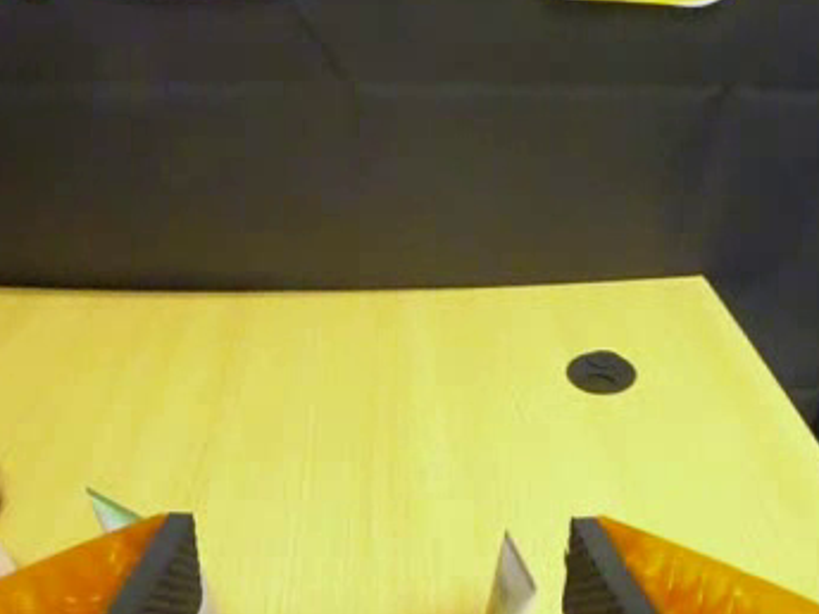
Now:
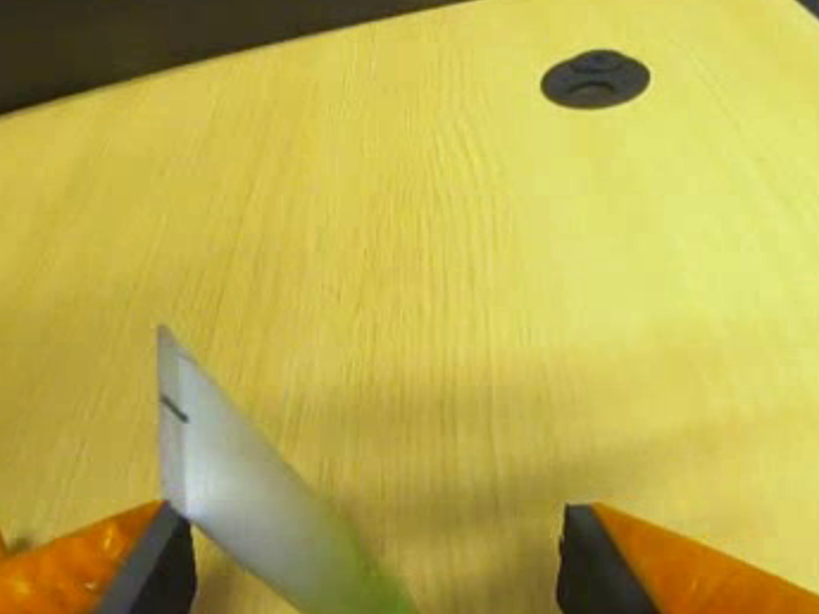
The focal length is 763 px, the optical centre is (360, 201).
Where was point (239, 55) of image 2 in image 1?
[335, 294]
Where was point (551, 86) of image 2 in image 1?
[572, 373]
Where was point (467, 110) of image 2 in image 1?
[509, 379]
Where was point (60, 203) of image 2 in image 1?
[208, 393]
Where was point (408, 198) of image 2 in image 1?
[478, 441]
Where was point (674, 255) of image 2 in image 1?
[638, 497]
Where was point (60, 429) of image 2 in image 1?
[256, 565]
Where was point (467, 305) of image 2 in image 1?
[520, 514]
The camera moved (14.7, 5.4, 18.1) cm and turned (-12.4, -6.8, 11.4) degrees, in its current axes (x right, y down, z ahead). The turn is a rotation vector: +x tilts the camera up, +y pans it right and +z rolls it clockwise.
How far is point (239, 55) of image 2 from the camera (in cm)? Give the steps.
Match in image 1: (335, 294)
Lens distortion: too large to triangulate
Depth by eye ~ 51.2 cm
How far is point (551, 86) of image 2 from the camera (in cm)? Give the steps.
Match in image 1: (572, 373)
Lens distortion: too large to triangulate
Depth by eye ~ 38.1 cm
